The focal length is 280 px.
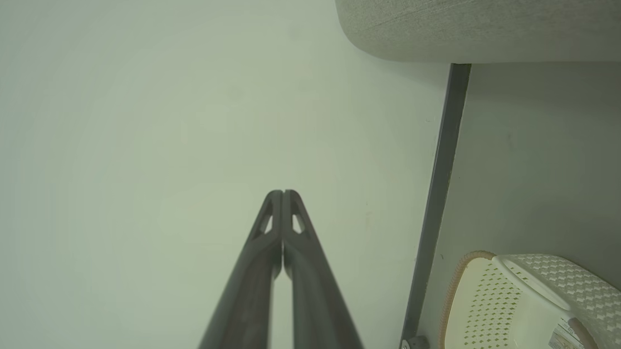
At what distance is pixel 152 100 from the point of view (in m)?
0.51

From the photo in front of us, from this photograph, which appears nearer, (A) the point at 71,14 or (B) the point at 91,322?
(A) the point at 71,14

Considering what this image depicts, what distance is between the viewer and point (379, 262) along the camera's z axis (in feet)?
2.56

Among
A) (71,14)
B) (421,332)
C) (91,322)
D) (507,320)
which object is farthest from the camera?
(421,332)

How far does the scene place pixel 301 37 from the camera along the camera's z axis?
526 millimetres

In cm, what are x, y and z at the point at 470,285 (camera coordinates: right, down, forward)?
(29.6, 20.5, 50.6)

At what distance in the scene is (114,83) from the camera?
0.49m

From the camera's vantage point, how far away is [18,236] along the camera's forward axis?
543 mm

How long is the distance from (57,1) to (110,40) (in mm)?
94

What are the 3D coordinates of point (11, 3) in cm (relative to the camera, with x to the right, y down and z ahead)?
(-48.7, -28.3, 40.9)

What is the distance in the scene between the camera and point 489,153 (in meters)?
0.59

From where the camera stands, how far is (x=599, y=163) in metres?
0.40

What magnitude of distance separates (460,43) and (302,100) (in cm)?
34.9

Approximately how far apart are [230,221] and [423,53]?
514 millimetres

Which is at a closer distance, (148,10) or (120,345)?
(148,10)

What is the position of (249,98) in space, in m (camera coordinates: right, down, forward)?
(-0.121, -0.150, 0.548)

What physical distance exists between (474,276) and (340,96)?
16.85 inches

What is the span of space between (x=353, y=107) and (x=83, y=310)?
84.0 centimetres

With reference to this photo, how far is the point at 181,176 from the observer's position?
57.7 centimetres

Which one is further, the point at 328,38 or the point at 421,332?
the point at 421,332

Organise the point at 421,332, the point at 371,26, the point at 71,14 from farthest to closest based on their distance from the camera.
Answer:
the point at 421,332, the point at 71,14, the point at 371,26

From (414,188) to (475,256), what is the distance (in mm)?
275

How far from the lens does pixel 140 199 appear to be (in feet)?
1.89
